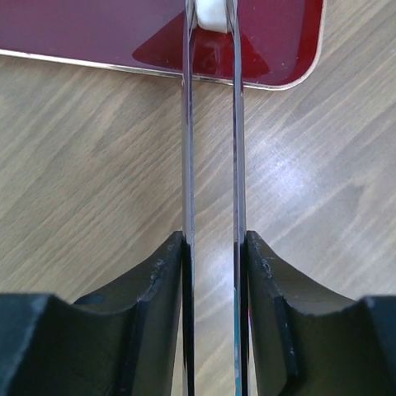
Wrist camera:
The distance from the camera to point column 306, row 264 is 22.7 cm.
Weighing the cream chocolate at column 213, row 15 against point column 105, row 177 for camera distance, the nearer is the cream chocolate at column 213, row 15.
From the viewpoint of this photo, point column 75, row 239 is 22.1 cm away.
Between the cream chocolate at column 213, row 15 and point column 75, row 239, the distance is 16.6 cm.
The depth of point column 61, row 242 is 22.1 cm.
